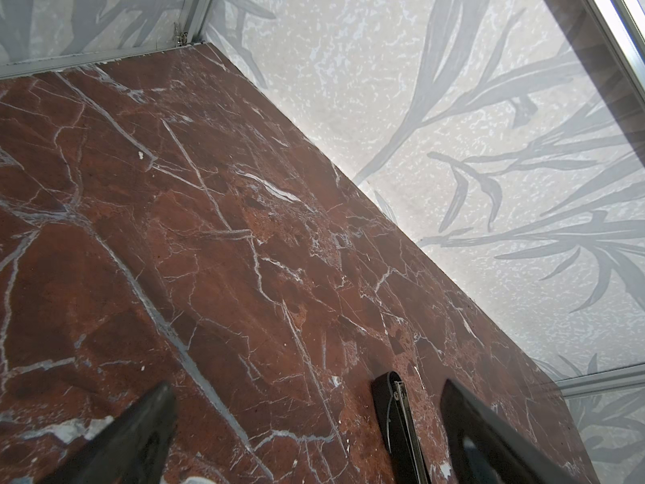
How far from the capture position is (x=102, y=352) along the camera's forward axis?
0.163m

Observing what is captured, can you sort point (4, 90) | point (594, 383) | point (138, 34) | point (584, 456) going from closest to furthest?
point (4, 90)
point (138, 34)
point (584, 456)
point (594, 383)

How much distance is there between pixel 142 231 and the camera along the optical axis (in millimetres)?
216

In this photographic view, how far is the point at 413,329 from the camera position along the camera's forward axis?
1.377ft

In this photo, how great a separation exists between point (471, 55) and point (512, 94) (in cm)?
9.0

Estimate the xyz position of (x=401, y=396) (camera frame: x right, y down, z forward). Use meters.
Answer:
(0.081, 0.149, 0.287)

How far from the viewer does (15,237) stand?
161mm

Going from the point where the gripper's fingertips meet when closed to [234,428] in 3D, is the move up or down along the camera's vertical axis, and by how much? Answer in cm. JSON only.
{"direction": "down", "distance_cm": 7.5}

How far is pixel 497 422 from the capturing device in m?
0.075

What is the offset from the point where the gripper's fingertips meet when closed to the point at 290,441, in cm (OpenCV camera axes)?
(-2.0, 9.8, 12.2)

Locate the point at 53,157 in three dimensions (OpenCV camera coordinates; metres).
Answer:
(-0.208, -0.061, 0.197)

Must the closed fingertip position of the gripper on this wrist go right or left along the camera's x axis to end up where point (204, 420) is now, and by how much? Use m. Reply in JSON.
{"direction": "left", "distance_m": 0.075}

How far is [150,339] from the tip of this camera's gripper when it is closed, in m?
0.146

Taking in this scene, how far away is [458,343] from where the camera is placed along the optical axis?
49.7cm

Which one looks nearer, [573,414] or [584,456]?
[584,456]

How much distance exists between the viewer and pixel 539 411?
1.916 feet

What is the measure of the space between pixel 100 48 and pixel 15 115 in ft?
0.696

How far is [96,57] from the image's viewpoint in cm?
33.7

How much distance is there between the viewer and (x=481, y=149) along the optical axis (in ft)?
1.659

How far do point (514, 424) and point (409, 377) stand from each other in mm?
285

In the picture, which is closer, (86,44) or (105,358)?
(105,358)

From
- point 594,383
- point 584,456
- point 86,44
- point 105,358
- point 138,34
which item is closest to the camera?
point 105,358

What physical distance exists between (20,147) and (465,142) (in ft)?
1.908

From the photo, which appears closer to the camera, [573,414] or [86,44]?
[86,44]

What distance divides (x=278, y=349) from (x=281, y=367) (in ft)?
0.047

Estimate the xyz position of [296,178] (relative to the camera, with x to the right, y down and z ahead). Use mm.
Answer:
(-40, -89, 410)

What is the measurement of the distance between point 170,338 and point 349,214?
1.089 feet
